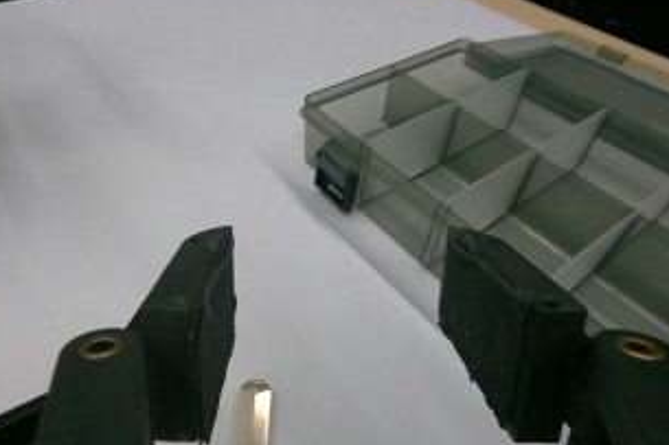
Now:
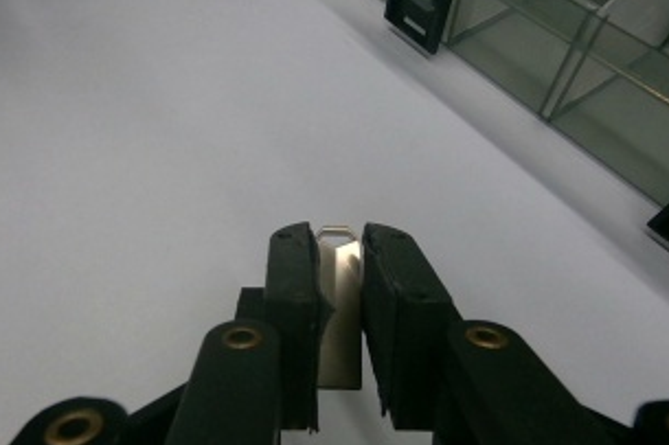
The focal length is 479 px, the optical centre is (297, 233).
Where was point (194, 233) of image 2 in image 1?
hidden
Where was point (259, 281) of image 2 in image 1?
hidden
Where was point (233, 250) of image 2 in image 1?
hidden
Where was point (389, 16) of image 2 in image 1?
[317, 182]
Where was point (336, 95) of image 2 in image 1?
[276, 241]
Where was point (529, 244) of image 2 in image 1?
[411, 360]
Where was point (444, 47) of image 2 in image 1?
[356, 207]
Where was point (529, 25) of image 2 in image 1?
[407, 204]
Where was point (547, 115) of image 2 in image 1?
[426, 262]
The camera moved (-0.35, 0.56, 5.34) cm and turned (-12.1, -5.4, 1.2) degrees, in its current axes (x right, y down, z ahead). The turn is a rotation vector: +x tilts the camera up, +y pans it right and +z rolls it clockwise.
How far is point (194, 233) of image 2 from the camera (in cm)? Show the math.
In image 1: hidden, so can't triangulate
Estimated depth ≈ 14.9 cm
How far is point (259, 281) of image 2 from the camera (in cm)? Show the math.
In image 1: hidden, so can't triangulate
Estimated depth ≈ 13.9 cm
